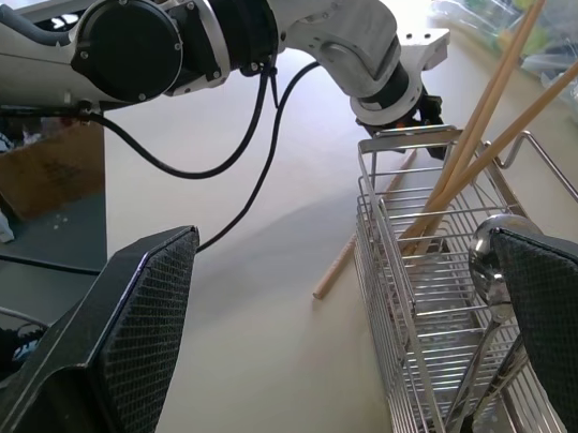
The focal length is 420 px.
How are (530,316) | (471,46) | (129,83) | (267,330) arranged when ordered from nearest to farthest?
1. (530,316)
2. (129,83)
3. (267,330)
4. (471,46)

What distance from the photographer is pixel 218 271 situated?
400 mm

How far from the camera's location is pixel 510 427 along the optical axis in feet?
0.934

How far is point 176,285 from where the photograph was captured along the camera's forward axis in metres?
0.086

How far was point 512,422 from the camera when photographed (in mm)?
287

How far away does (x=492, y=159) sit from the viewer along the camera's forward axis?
0.278 metres

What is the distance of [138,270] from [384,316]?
259 millimetres

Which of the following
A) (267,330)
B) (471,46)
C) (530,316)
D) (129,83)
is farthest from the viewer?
(471,46)

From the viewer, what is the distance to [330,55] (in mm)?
333

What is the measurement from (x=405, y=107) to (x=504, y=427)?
0.850ft

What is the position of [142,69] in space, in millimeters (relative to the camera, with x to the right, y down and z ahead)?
(-92, -92, 261)

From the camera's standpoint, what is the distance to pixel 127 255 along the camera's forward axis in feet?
0.256

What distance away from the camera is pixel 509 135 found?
0.265m

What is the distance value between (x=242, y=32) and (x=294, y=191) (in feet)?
0.672

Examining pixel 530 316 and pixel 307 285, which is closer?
pixel 530 316

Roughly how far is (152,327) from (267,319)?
0.979ft

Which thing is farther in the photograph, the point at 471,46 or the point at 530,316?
the point at 471,46

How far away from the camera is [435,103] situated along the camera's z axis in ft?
1.334

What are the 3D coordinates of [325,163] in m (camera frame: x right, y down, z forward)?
(0.043, -0.062, 0.497)

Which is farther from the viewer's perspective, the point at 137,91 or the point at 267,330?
the point at 267,330

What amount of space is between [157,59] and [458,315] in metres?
0.296

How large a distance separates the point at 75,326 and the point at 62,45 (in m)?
0.256

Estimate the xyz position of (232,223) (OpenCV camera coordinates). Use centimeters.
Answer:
(-5.8, 0.7, 43.7)
